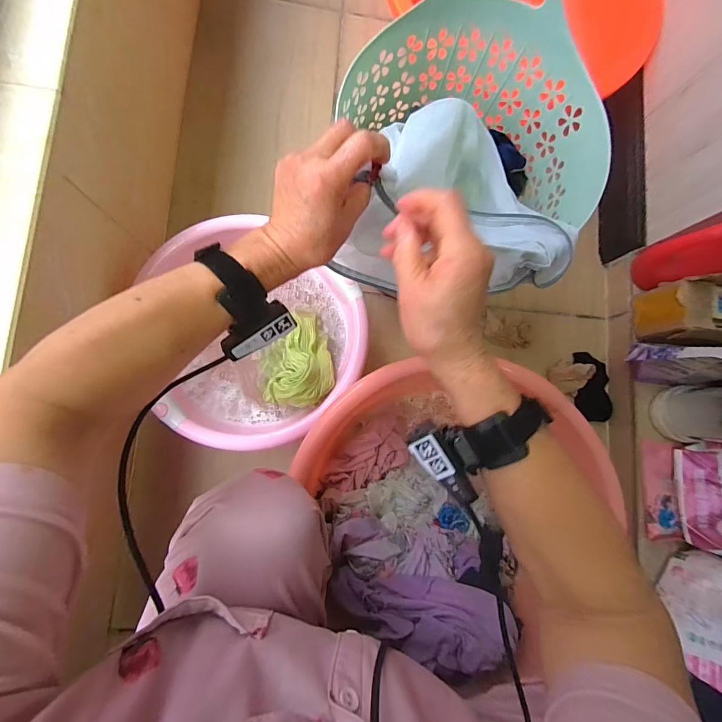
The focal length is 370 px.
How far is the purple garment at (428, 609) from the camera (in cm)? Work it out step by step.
Edge pixels: (331, 546), (504, 659)
Physical size ~ 29.0 cm
Size in pixels = sqrt((504 - 331)**2 + (659 - 546)**2) = 207 px
Depth = focal length * physical size / size in pixels = 370 * 29.0 / 207 = 51.8 cm
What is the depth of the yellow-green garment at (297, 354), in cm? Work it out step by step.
Edge pixels: (297, 311), (297, 408)
Physical size ~ 14.8 cm
Size in pixels = 408 - 311 = 97 px
Depth = focal length * physical size / size in pixels = 370 * 14.8 / 97 = 56.5 cm
